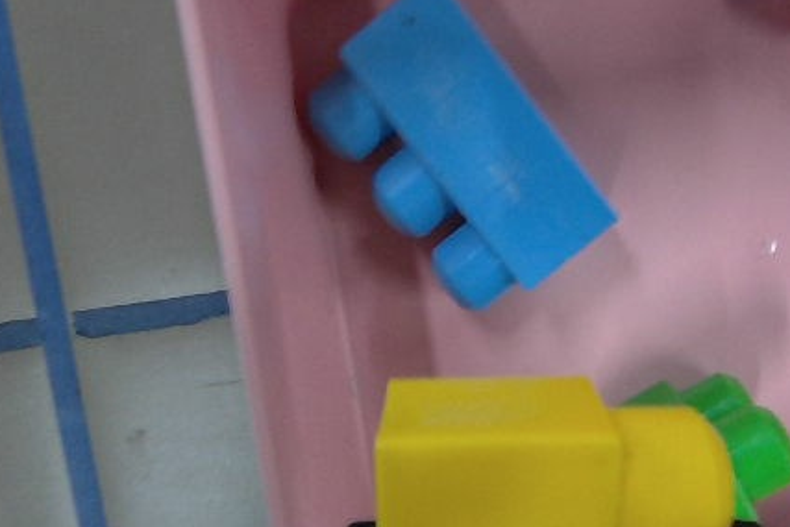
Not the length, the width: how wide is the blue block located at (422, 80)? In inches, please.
2.3 inches

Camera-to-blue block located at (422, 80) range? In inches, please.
10.4 inches

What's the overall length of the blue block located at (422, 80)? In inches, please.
3.7 inches

